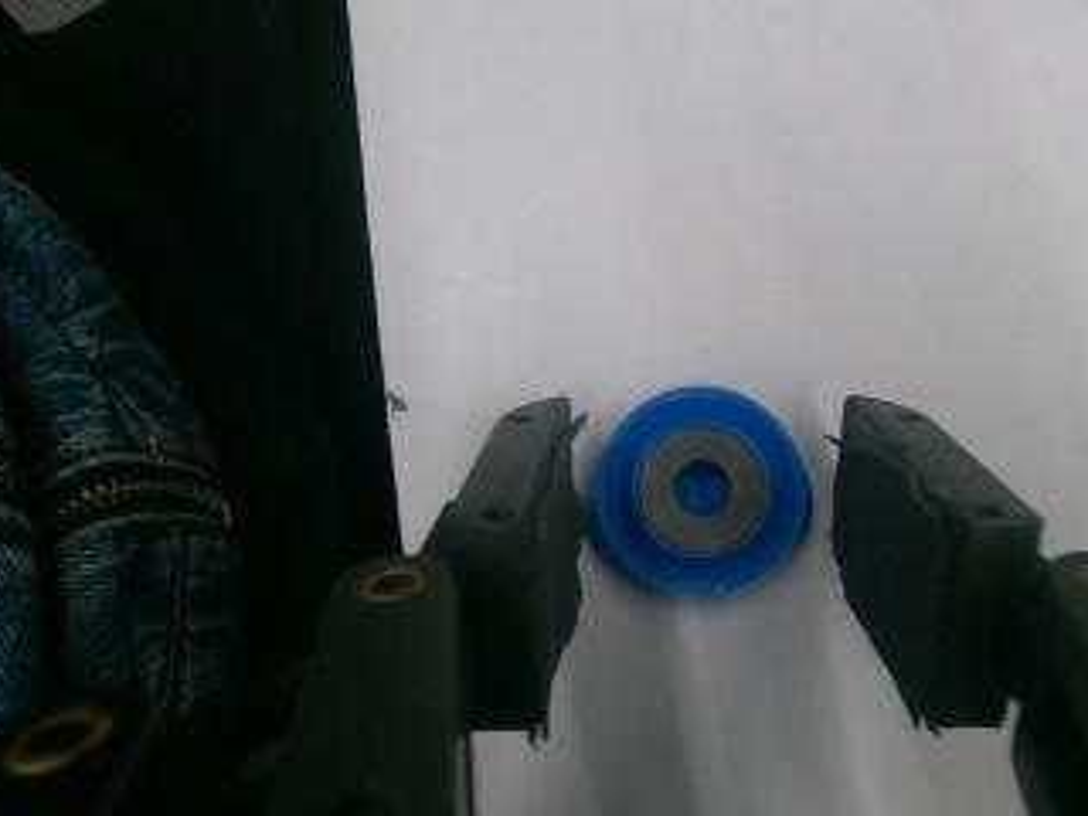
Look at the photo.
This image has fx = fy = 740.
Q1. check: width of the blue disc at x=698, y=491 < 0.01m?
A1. No

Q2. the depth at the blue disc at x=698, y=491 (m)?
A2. About 0.104m

